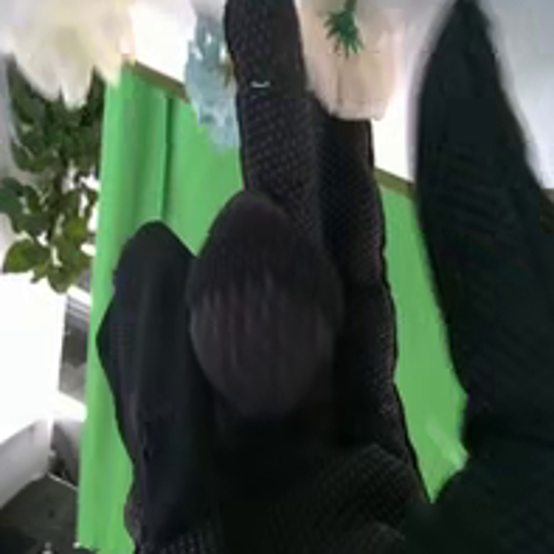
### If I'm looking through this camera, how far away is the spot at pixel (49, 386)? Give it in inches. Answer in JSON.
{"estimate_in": 120}

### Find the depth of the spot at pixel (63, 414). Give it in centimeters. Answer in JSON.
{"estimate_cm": 332}

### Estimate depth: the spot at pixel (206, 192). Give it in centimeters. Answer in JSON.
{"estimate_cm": 122}

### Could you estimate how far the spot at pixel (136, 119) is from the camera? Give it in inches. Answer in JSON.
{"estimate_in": 48}

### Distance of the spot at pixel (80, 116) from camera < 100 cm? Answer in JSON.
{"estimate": false}

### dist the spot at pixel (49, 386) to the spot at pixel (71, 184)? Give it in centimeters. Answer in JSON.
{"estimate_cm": 130}

